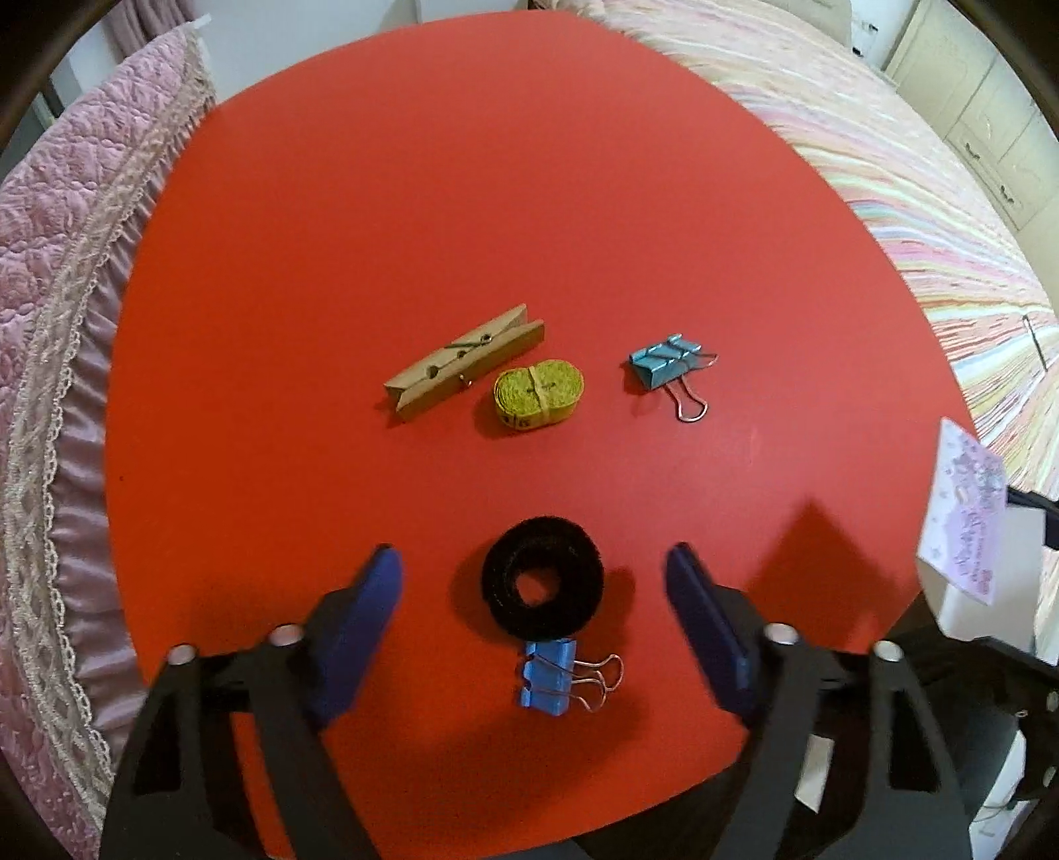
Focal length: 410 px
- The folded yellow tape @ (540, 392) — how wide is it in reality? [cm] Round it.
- 2 cm wide.
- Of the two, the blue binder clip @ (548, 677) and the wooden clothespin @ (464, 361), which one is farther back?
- The wooden clothespin is further away.
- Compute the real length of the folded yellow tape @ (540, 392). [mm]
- Roughly 31 mm.
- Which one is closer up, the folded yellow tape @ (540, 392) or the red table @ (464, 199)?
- The folded yellow tape is the nearer one.
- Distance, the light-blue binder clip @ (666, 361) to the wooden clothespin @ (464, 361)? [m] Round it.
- Estimated: 0.07 m.
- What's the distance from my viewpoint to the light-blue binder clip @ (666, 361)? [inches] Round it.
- Maybe 6 in.
